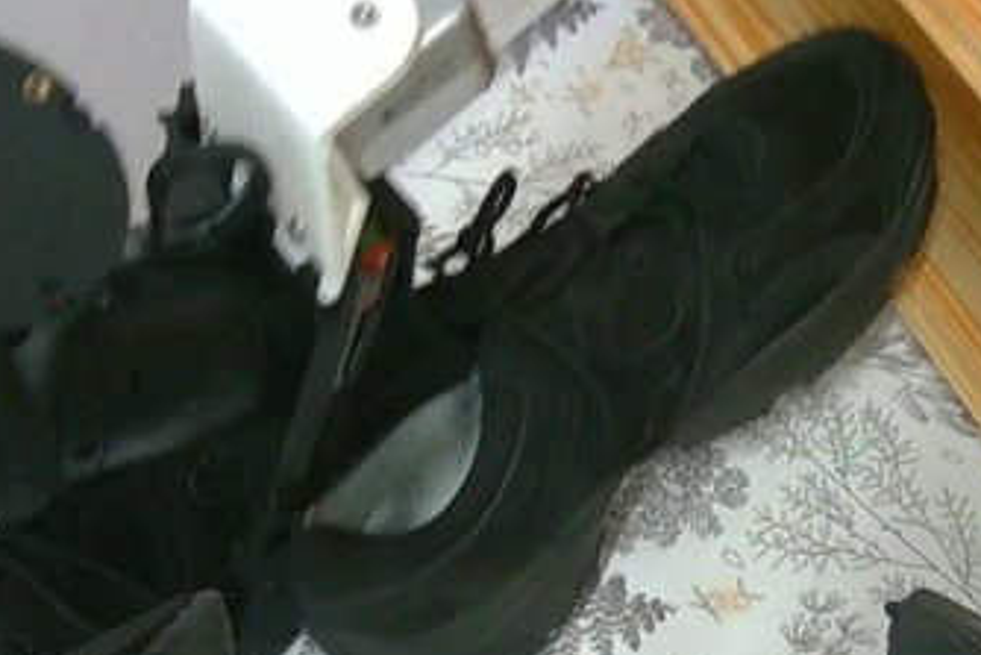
Question: If the camera pans steadily, which direction, left or right, makes the black shoe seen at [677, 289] drop out of view soonest?
[a] right
[b] left
Answer: [b] left

Question: Measuring sideways from the black shoe, which edge of the frame, left or right, could a ruler reach in the shortest distance?
[a] left
[b] right
Answer: [b] right

